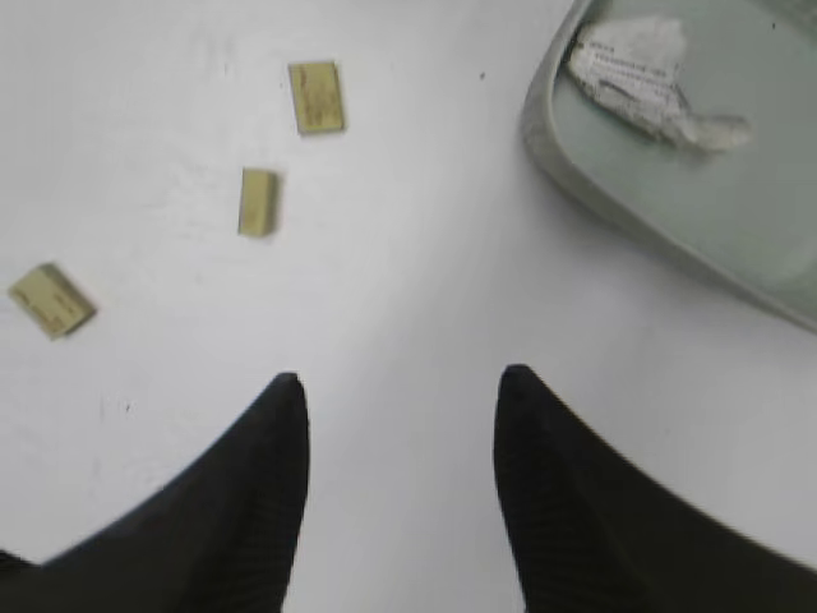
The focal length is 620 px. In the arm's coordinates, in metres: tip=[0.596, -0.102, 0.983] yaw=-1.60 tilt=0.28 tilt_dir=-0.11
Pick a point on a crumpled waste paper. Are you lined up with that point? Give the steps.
Crumpled waste paper: at (651, 77)
Where the gripper would land: (388, 273)
Error right in the image ≈ 0.119 m
Error up in the image ≈ 0.093 m
Image right, in the arm's axes = (cos(yaw), sin(yaw)) = (cos(-1.60), sin(-1.60)) = (-0.029, -1.000)
Image up, in the arm's axes = (-sin(yaw), cos(yaw)) = (1.000, -0.029)
Move = error right · image right + error up · image up = 0.119 · (-0.029, -1.000) + 0.093 · (1.000, -0.029) = (0.090, -0.122) m
New position = tip + move = (0.596, -0.102) + (0.090, -0.122) = (0.686, -0.224) m
Length of the move = √(0.090² + (-0.122)²) = 0.152 m
Lined up (within 0.02 m)? 0.152 ≥ 0.02, so no
